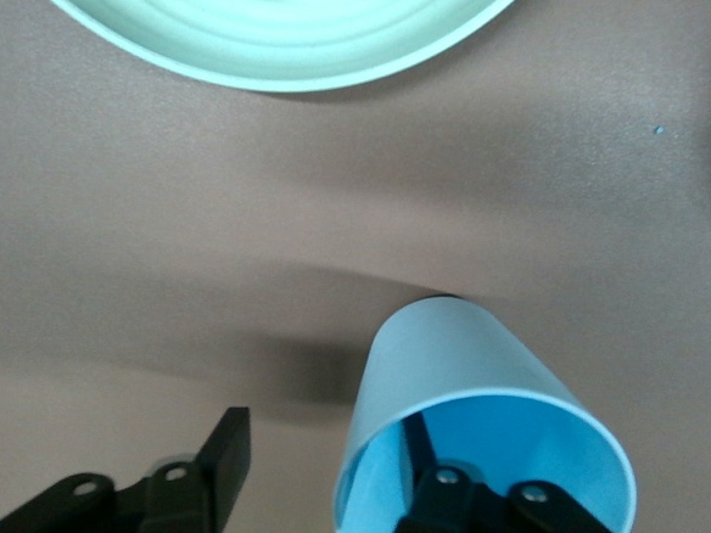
Of the spot at (435, 178) and the spot at (308, 403), the one farther from the camera is the spot at (308, 403).
Of the spot at (522, 511) and the spot at (384, 62), the one farther from the camera is the spot at (384, 62).
Of the spot at (509, 267) and the spot at (207, 67), the one farther from the camera is the spot at (509, 267).
